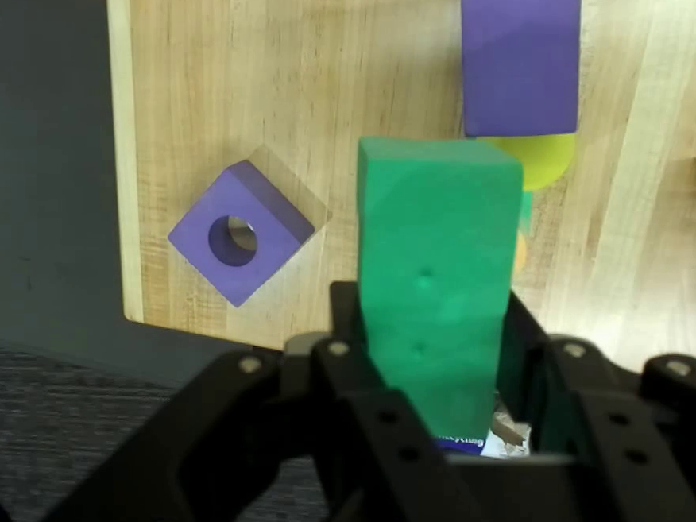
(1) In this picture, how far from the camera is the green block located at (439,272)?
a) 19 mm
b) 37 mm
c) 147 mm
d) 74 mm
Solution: c)
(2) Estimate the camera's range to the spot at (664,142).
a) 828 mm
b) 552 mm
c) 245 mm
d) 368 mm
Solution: d)
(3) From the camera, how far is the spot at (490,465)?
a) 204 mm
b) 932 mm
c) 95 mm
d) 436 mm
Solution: c)
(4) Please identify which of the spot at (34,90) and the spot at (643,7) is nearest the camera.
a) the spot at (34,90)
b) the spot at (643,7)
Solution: b)
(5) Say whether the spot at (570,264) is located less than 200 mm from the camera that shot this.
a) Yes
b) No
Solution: b)
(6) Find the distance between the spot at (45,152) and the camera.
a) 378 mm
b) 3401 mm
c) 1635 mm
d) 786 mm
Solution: c)
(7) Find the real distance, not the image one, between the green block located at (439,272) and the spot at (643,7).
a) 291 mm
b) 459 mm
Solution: a)
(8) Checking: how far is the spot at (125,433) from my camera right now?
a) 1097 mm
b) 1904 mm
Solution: b)
